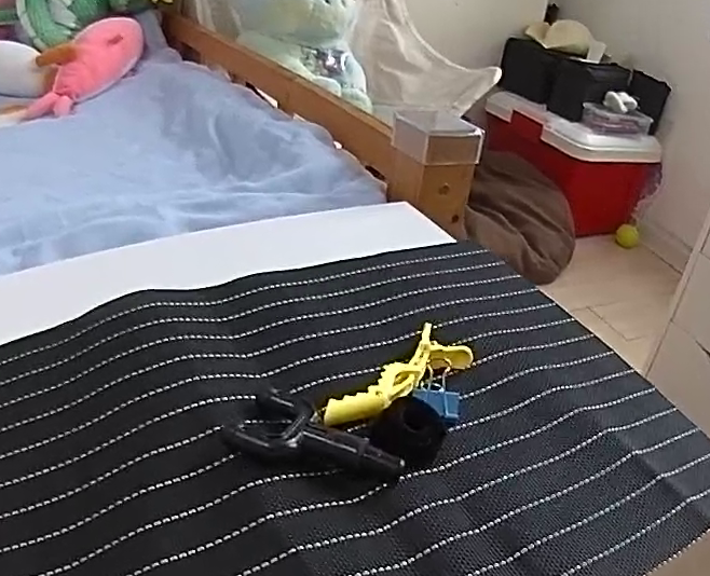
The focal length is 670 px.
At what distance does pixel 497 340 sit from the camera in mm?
408

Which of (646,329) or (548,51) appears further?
(548,51)

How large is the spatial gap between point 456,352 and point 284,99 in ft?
2.003

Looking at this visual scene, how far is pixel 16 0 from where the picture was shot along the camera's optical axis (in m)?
1.162

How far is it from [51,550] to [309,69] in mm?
1123

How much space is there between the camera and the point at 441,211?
633 mm

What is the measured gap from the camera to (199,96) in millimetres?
955

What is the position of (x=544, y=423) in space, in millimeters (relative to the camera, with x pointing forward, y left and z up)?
(347, -104, -72)

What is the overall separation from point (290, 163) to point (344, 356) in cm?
37.2

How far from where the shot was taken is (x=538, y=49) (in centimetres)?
166.8

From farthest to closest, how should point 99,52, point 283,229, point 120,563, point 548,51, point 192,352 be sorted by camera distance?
point 548,51, point 99,52, point 283,229, point 192,352, point 120,563

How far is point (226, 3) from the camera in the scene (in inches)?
51.22

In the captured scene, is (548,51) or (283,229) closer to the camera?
(283,229)

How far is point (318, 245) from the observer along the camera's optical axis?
0.500 meters

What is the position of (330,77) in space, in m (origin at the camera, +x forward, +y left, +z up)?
(1.246, 0.049, 0.413)

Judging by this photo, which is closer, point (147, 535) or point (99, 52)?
point (147, 535)

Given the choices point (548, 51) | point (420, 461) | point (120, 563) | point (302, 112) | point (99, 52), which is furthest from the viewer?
point (548, 51)

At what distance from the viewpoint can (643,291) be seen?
1.550 m

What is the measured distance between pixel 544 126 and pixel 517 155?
128 millimetres

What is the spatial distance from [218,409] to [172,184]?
1.573 feet

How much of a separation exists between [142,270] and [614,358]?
0.324 meters

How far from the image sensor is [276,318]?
0.408 meters

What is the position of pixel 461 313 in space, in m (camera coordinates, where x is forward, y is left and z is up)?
(0.431, -0.069, -0.016)
